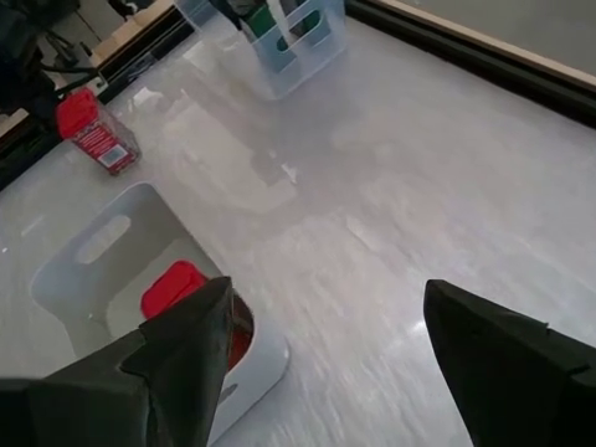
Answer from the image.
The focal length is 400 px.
Depth-wise, the spot at pixel (513, 335) or the spot at pixel (247, 404): which comes first?
A: the spot at pixel (247, 404)
B: the spot at pixel (513, 335)
B
Between the spot at pixel (51, 193) and the spot at pixel (287, 68), which is nearer the lens?
A: the spot at pixel (287, 68)
B: the spot at pixel (51, 193)
A
Checking: how far is the spot at pixel (277, 200) from my camera right now?
A: 39.5cm
B: 19.7cm
A
What's the depth of the spot at pixel (288, 327) in this frame?
A: 32.6cm
B: 59.9cm
A
